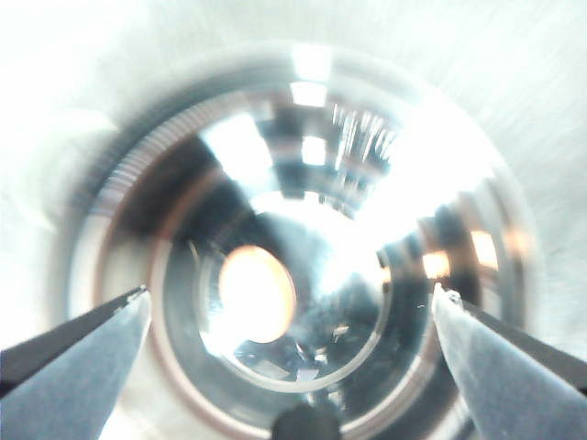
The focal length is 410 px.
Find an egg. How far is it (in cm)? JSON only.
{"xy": [258, 293], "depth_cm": 30.0}
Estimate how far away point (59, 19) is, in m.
0.36
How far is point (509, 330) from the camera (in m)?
0.10
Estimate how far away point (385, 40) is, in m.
0.35
